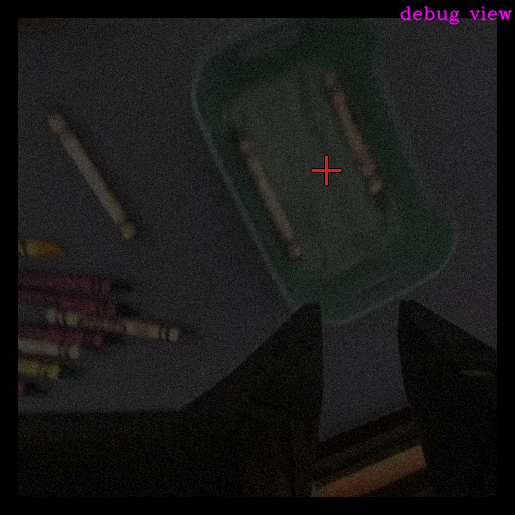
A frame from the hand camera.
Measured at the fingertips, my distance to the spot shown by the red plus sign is 0.190 m.
